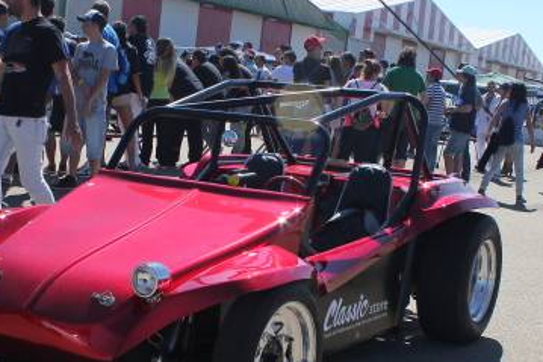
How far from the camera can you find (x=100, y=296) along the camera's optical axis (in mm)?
3694

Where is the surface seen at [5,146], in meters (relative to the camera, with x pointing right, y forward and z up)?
(-1.69, 6.51, 0.22)

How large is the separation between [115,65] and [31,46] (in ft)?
11.5

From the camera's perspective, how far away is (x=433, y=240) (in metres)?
5.54

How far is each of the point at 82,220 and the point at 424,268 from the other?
6.54 ft

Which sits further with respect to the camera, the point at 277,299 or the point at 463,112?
the point at 463,112

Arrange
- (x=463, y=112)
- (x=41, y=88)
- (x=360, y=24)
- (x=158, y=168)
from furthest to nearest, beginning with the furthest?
1. (x=360, y=24)
2. (x=463, y=112)
3. (x=41, y=88)
4. (x=158, y=168)

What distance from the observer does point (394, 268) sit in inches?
202

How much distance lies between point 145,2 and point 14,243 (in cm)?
2978

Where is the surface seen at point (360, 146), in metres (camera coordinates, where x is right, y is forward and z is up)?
(0.59, 6.78, 0.23)

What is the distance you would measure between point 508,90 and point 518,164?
1229 millimetres

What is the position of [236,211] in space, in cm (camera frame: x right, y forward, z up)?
(-15, 445, -13)

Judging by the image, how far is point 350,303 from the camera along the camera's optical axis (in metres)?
4.64

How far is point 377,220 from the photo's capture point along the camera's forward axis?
5193 millimetres

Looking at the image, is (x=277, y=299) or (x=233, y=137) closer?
(x=277, y=299)

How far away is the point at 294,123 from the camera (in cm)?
525

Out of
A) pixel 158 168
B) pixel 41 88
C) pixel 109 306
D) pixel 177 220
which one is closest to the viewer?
pixel 109 306

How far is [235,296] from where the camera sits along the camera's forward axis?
12.0 ft

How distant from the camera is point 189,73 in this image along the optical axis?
11154mm

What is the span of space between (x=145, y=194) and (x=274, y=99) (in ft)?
2.98

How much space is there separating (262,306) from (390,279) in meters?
1.58

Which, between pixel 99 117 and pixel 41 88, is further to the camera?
pixel 99 117

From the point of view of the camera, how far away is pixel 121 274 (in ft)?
12.5
